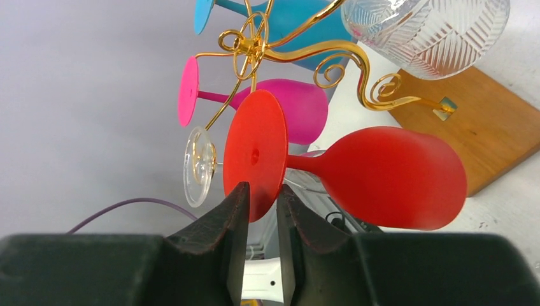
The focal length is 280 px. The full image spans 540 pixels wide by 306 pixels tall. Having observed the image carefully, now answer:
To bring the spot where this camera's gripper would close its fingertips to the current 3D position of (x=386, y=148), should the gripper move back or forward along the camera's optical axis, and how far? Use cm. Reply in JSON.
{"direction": "forward", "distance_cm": 3.5}

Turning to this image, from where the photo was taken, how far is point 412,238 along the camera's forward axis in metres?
0.034

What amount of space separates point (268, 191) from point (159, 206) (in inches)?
21.55

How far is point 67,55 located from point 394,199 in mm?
484

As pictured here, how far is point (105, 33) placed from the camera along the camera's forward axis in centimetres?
41.5

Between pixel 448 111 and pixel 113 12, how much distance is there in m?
0.501

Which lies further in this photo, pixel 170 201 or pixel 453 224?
pixel 170 201

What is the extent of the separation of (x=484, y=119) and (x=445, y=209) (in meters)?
0.217

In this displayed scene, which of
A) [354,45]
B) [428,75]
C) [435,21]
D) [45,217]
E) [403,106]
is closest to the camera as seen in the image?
[435,21]

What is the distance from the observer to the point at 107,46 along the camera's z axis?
424mm

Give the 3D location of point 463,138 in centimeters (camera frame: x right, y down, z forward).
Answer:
(25.4, -1.9, 35.4)

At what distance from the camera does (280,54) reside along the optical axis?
244 mm

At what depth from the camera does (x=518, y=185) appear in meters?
0.316

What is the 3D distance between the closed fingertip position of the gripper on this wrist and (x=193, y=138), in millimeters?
123

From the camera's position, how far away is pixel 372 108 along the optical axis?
1.089 feet

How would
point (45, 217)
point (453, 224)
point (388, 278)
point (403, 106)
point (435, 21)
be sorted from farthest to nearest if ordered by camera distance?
point (45, 217) > point (403, 106) > point (453, 224) > point (435, 21) > point (388, 278)

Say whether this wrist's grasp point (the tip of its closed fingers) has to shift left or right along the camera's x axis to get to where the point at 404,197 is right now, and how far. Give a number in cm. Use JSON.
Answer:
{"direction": "right", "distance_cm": 9.2}

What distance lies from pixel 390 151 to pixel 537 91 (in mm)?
268

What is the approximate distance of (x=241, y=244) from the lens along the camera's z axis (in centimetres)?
9.7

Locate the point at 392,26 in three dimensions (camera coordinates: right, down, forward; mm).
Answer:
(66, -67, 146)

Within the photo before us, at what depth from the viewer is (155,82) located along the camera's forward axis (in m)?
0.476

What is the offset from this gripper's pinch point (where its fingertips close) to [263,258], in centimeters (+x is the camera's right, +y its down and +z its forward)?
(-0.8, 26.7, 59.6)

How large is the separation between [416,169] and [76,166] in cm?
54.9

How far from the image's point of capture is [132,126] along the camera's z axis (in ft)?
1.643

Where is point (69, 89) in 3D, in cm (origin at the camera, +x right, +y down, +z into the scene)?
(-31.7, -10.0, 43.5)

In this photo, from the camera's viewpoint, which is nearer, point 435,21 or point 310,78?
point 435,21

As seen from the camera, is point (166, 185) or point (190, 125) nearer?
point (190, 125)
